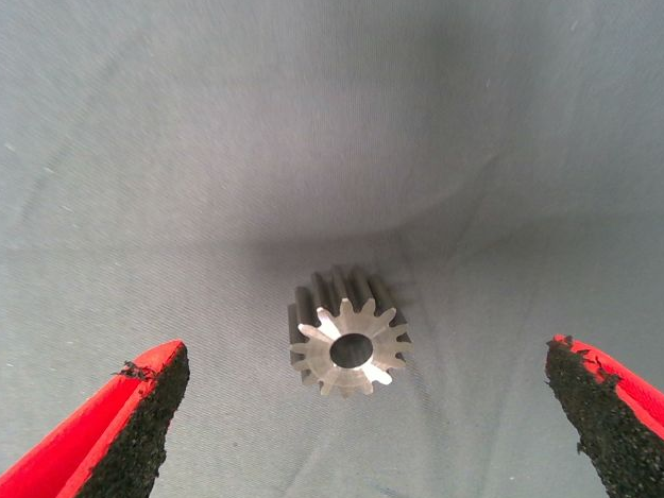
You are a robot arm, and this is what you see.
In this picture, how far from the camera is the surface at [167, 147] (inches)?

roughly 5.3 inches

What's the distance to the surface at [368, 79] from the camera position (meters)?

roughly 0.136 meters

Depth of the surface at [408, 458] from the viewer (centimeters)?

roughly 20.5 centimeters

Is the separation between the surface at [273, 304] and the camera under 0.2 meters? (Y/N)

Y

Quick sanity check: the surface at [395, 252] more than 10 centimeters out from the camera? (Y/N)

Y

